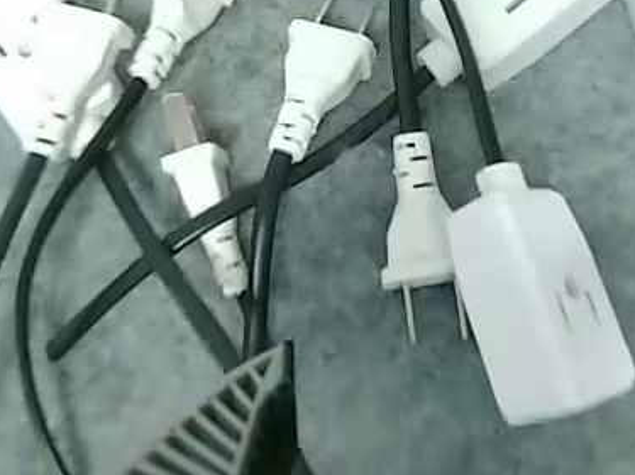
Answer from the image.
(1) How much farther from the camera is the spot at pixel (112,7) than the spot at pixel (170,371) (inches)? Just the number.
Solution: 1.3
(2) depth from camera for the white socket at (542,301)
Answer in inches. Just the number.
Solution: 6.4
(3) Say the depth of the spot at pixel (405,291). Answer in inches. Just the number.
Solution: 7.6
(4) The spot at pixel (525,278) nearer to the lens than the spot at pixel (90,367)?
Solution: yes
